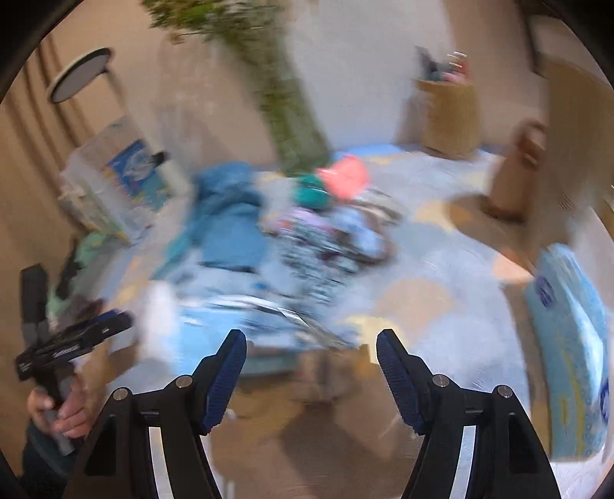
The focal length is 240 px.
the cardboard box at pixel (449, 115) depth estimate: 8 in.
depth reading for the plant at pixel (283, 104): 12 in.
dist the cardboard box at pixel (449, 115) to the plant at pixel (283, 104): 9 in.
